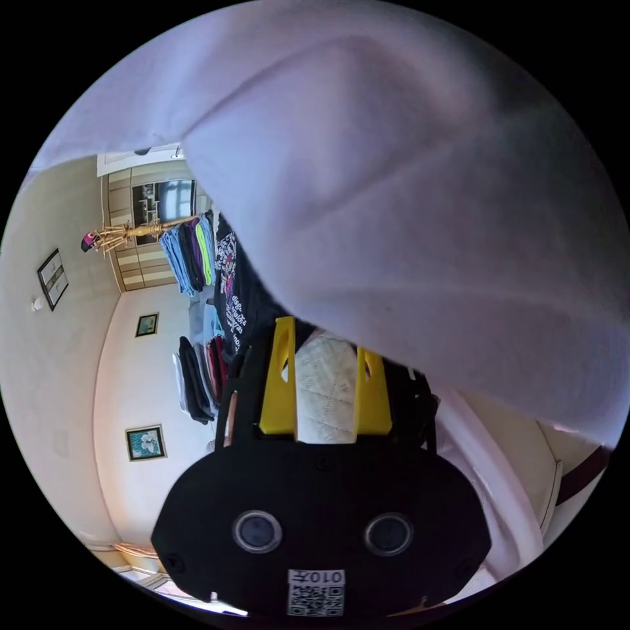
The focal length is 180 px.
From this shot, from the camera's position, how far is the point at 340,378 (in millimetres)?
353

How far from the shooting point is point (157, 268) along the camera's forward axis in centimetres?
354.3

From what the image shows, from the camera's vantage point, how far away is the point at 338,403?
0.34 meters

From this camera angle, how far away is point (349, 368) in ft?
1.18
